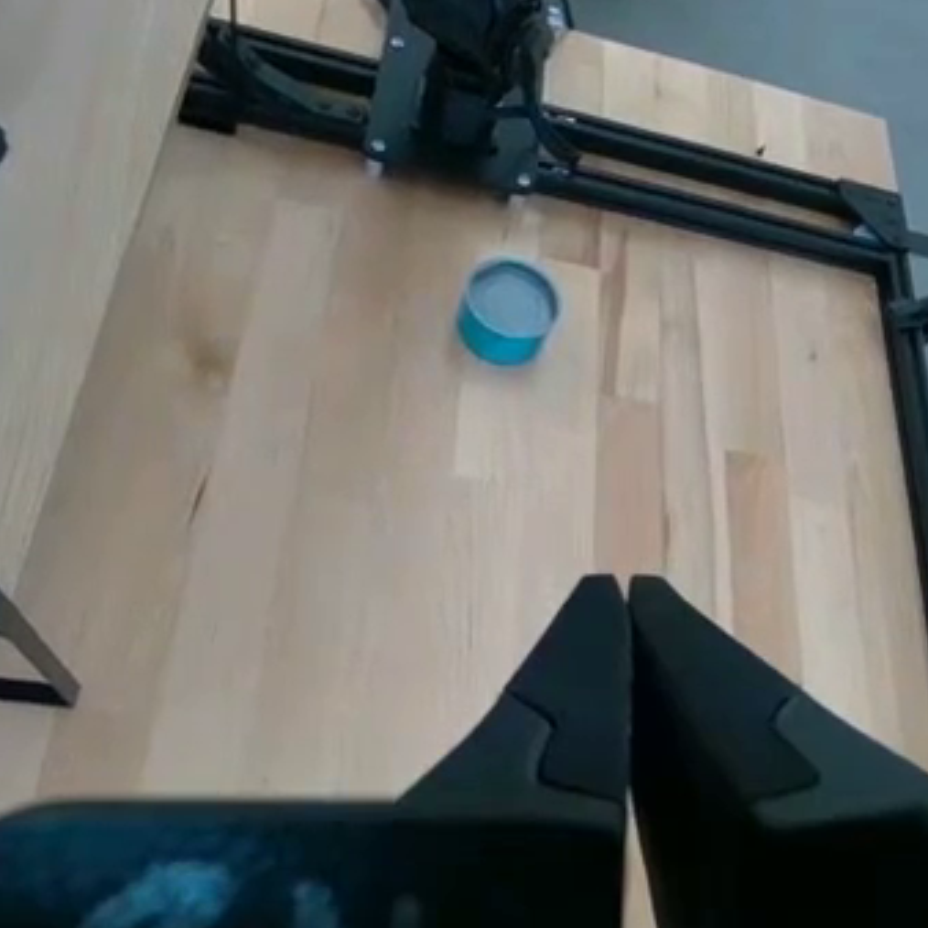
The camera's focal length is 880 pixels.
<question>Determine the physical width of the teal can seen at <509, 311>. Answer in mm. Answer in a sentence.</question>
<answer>I'd say 62 millimetres.</answer>
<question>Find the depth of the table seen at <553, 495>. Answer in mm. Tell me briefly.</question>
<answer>Maybe 570 millimetres.</answer>
